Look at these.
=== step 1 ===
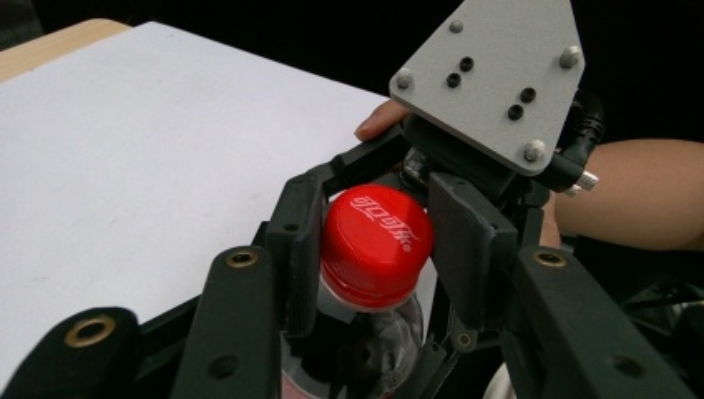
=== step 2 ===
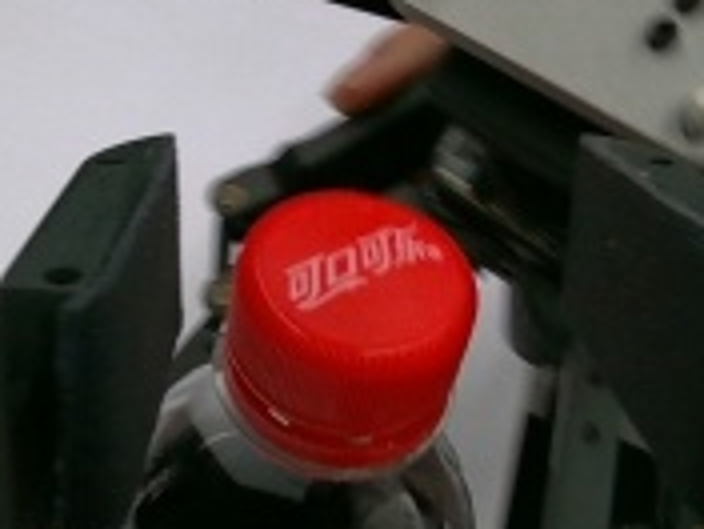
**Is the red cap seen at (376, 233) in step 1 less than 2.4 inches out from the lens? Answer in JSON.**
{"estimate": false}

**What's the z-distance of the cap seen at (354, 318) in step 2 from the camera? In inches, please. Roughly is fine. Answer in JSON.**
{"estimate_in": 4}

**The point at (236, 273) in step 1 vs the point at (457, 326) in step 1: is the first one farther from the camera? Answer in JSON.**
{"estimate": false}

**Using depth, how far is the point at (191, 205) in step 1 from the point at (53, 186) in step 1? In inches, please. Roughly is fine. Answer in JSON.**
{"estimate_in": 5}

